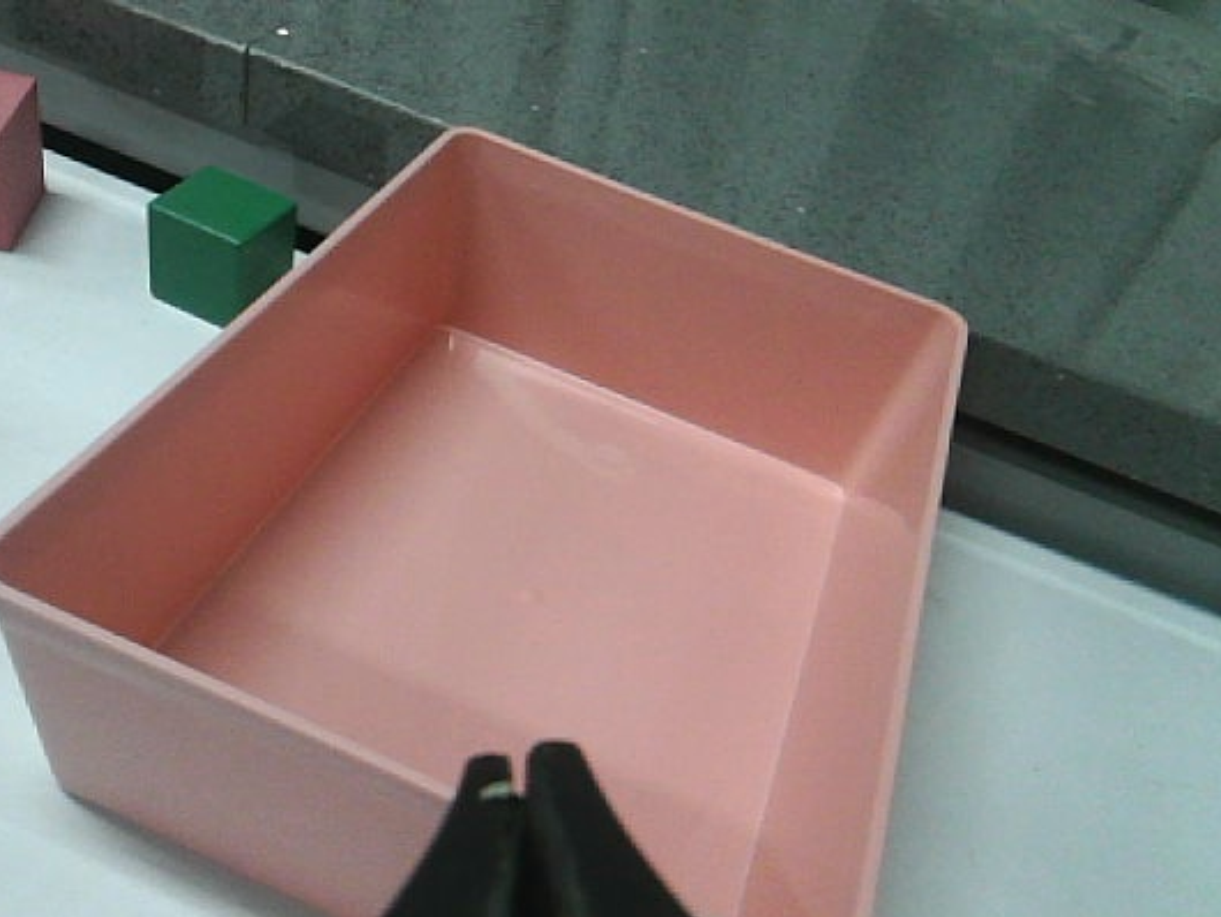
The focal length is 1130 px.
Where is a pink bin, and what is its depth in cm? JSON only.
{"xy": [567, 459], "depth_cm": 51.7}
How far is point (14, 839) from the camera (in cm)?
34.2
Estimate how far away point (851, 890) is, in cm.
28.1
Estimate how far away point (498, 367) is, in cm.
55.4
